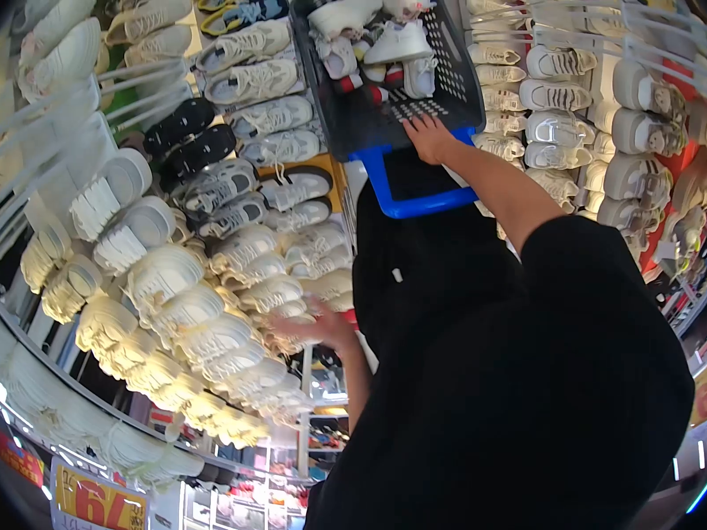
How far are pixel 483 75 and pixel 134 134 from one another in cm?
117.3

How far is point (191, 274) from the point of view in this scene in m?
0.443

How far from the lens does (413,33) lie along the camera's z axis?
499 mm

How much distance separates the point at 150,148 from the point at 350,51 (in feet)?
1.985

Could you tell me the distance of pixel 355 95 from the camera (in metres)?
0.748

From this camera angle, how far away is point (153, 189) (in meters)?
0.497

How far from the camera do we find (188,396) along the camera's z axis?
604 millimetres

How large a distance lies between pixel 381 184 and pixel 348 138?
204 mm

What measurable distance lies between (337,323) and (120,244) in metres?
0.415

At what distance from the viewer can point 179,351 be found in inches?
22.57

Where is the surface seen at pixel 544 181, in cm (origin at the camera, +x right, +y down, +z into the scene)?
(56.6, -23.9, 63.9)

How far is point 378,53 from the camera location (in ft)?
1.965

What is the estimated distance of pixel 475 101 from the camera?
0.519 metres

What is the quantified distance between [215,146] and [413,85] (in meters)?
0.583

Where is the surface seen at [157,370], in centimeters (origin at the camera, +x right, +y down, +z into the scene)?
(-49.2, 27.4, 52.2)

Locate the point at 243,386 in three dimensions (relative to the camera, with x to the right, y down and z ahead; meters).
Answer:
(-0.310, 0.345, 0.675)

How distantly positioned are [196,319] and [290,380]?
0.381 metres

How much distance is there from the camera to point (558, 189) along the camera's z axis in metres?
0.636

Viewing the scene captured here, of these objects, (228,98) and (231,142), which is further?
(231,142)
